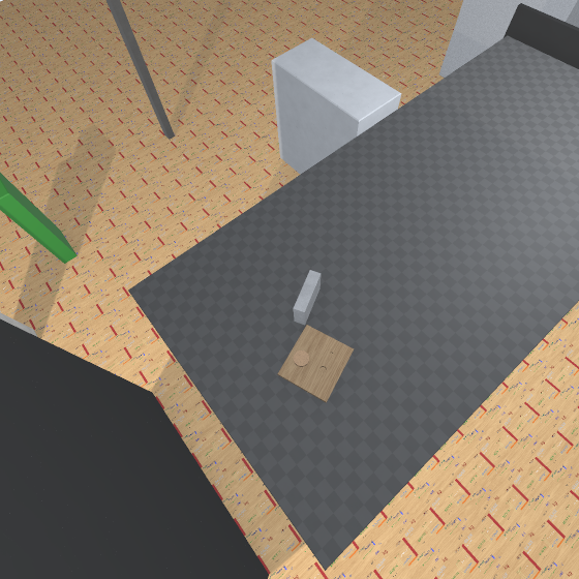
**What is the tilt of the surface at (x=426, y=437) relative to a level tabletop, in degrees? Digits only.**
0

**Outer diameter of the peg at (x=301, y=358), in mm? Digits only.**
40

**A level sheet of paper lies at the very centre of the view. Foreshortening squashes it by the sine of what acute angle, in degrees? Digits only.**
63

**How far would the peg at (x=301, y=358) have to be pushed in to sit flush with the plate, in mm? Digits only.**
9

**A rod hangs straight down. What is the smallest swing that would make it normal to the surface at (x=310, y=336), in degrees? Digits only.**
0

